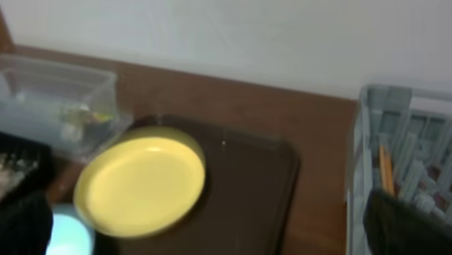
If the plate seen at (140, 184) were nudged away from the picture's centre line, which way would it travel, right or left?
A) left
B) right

A)

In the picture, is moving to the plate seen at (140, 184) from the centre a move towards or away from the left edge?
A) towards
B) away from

A)

